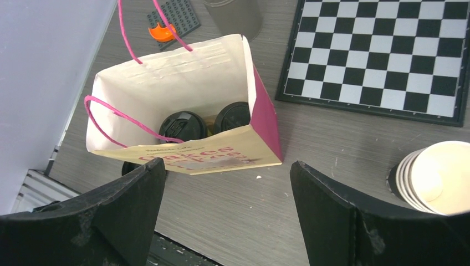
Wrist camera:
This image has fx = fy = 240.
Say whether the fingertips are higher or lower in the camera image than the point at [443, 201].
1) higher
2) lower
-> 1
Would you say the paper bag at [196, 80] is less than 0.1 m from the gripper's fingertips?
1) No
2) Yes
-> 1
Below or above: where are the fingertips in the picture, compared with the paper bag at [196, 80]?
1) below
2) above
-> 1
